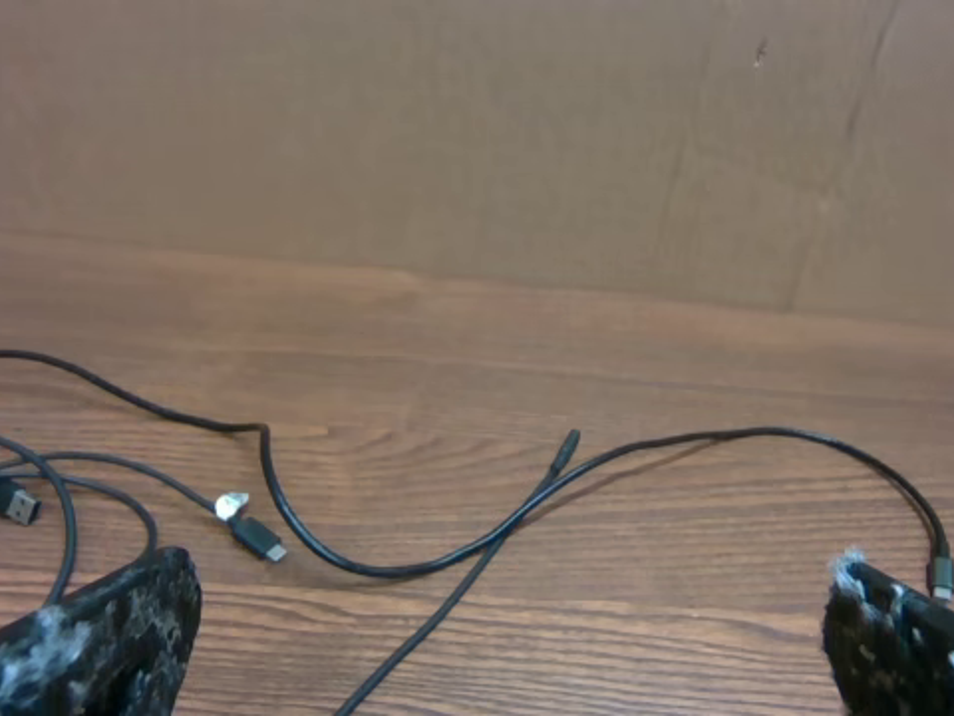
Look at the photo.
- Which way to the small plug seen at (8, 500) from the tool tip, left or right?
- left
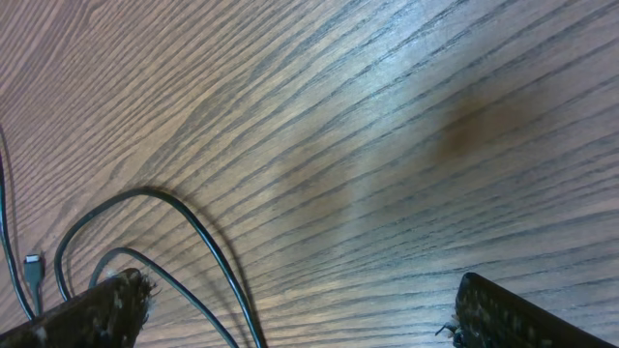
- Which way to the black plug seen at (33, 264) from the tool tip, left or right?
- left
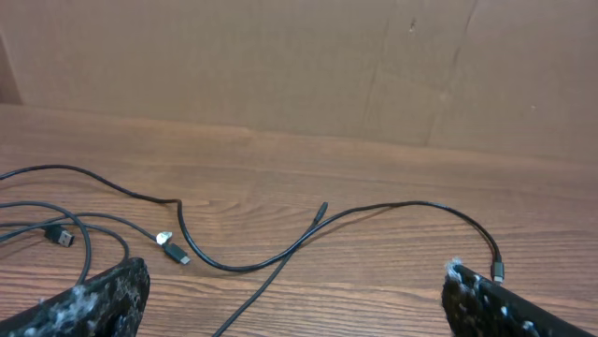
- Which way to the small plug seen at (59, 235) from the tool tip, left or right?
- left
